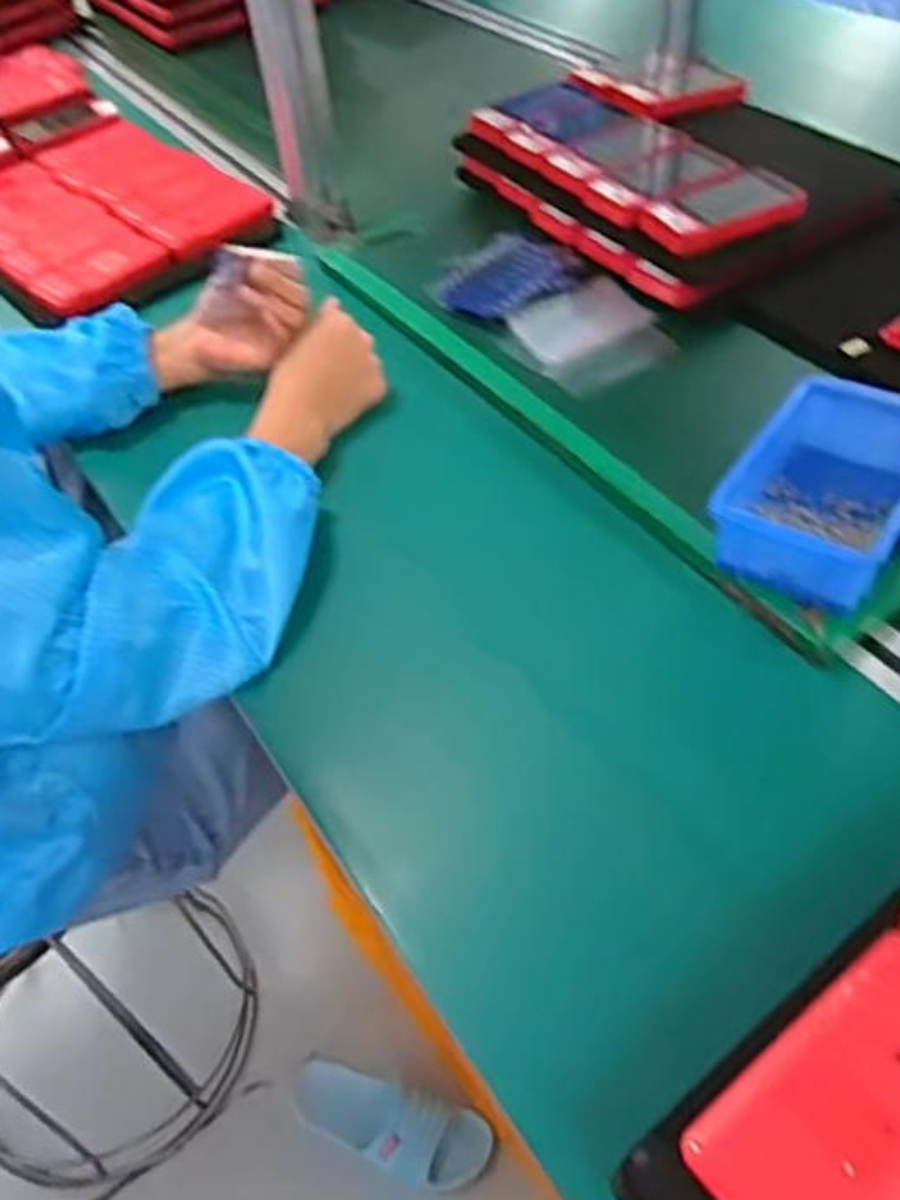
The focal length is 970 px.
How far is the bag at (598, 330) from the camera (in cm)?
76.7
